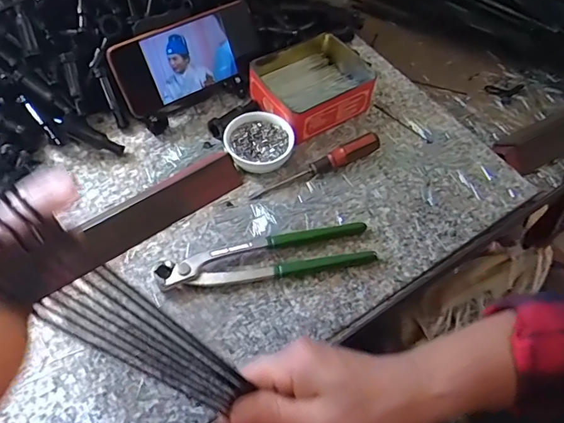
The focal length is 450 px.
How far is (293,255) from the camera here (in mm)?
429

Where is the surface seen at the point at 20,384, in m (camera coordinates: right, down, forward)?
(-0.203, 0.134, 0.354)

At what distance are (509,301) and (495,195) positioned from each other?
17.2cm

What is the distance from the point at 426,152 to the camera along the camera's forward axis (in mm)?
511

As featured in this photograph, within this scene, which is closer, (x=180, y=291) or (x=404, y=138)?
(x=180, y=291)

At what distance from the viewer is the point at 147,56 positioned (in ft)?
1.515

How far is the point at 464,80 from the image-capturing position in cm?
63.7

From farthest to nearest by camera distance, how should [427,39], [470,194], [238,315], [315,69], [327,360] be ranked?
[427,39] > [315,69] > [470,194] > [238,315] > [327,360]

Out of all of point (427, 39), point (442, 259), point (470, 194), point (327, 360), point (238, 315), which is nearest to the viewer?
point (327, 360)

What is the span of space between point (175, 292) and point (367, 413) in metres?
0.198

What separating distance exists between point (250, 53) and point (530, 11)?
422 mm

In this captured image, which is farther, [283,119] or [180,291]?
[283,119]

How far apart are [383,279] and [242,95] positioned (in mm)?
275

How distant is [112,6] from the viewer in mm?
494

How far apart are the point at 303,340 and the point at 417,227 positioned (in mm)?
215

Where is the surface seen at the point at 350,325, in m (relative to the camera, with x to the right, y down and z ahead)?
(0.060, 0.099, 0.398)

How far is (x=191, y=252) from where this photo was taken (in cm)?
42.7

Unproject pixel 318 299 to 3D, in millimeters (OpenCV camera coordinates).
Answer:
(33, 78, 408)

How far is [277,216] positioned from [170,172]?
4.98 inches

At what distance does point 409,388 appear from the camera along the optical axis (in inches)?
11.14

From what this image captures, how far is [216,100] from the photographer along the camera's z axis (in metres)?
0.535

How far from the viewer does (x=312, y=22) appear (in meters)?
0.603
